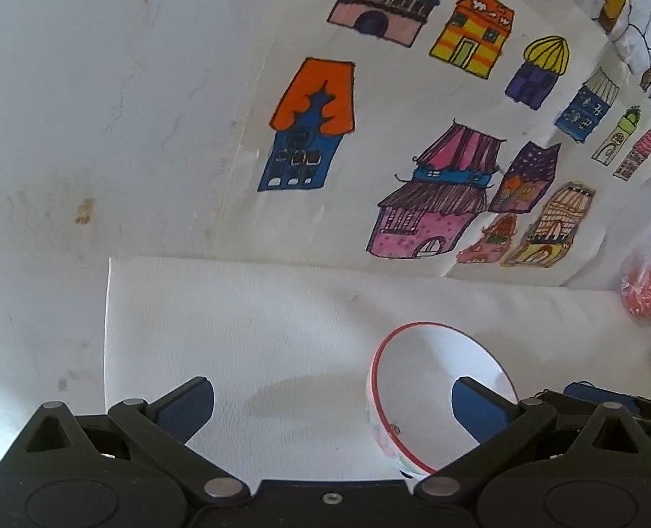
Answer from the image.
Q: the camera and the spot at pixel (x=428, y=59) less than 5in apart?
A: nope
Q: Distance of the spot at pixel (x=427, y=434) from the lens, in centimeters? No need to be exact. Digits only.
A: 18
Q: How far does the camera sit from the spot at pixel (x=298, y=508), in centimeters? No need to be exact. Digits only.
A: 5
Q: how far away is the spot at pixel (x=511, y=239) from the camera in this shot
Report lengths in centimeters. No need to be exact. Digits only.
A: 28
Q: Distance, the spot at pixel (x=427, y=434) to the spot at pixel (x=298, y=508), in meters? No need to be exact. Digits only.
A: 0.15
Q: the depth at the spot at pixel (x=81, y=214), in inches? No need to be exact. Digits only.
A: 7
